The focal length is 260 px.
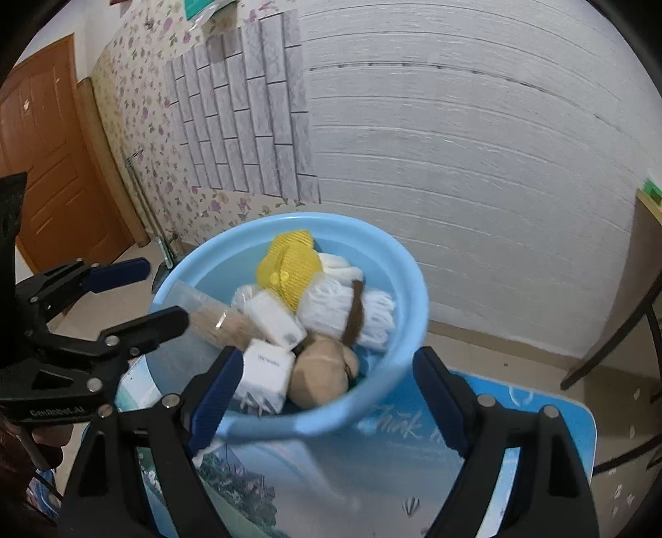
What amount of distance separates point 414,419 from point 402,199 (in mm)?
526

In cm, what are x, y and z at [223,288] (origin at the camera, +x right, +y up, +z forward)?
(-12.3, -1.1, 28.2)

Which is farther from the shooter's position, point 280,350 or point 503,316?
point 503,316

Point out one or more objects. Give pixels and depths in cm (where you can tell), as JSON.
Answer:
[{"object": "tan plush ball", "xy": [319, 373], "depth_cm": 17.0}, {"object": "light blue basin", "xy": [298, 219], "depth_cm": 28.6}, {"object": "orange door", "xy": [50, 166]}, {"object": "yellow mesh pouch", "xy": [290, 265]}]

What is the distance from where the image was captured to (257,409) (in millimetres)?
157

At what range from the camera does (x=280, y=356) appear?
176 mm

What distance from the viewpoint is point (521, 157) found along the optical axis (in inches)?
14.70

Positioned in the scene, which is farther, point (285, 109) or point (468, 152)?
point (285, 109)

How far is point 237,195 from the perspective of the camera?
869 mm

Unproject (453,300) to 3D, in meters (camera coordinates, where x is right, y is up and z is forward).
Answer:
(0.392, -0.069, 0.724)

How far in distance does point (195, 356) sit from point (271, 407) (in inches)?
2.64

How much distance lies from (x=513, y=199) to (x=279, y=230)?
1.699ft

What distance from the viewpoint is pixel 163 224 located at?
135.7 cm

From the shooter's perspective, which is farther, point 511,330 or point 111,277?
point 511,330

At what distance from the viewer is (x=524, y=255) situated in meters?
0.509

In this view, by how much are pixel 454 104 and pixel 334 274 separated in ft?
1.469

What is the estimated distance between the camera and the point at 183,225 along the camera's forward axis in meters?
1.230

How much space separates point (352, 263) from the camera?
0.871ft
